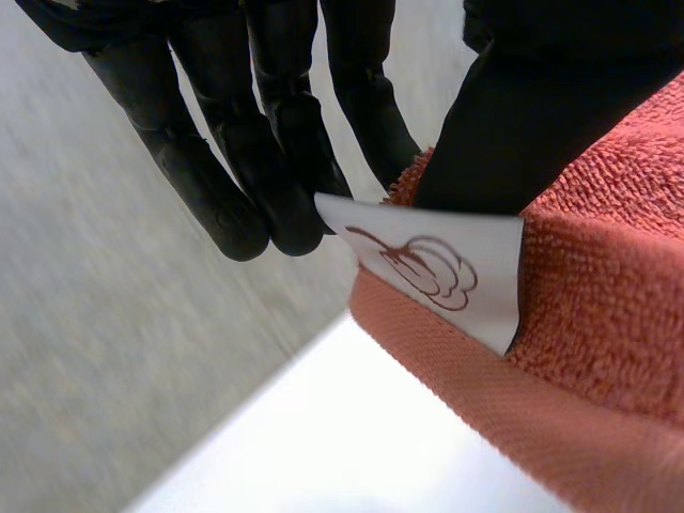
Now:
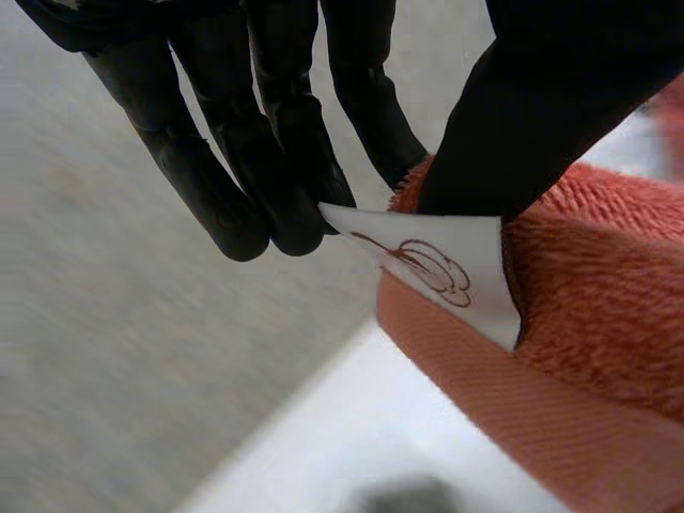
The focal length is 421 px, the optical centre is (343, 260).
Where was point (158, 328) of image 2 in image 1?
[49, 384]
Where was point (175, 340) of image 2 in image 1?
[66, 395]
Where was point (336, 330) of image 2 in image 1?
[231, 386]
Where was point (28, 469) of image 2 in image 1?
out of view
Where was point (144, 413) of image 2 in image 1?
[23, 470]
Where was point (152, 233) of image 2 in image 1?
[52, 292]
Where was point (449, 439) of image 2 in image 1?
[317, 493]
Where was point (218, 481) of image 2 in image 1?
out of view
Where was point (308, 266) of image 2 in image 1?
[207, 326]
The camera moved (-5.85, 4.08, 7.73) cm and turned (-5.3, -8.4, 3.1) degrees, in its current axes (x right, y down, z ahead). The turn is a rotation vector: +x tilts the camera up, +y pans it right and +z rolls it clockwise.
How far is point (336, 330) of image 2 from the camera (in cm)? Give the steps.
Match in image 1: (231, 386)
Lens distortion: small
Without the rotation = (231, 386) rotated by (5.3, 8.4, -3.1) degrees = (302, 346)
Shift in x = 302 - 336 = -34 px
Pixels from centre = 302 - 343 = -41 px
Depth = (focal length * move right - pixels from centre * move ahead) / shift = (421 * (-5.85) - (-41) * 7.73) / (-34) = (-2462.85 - (-316.93)) / (-34) = -2145.92 / (-34) = 63.1 cm
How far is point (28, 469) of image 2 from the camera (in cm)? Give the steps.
Match in image 1: out of view, so can't triangulate
Depth by eye: about 49.6 cm
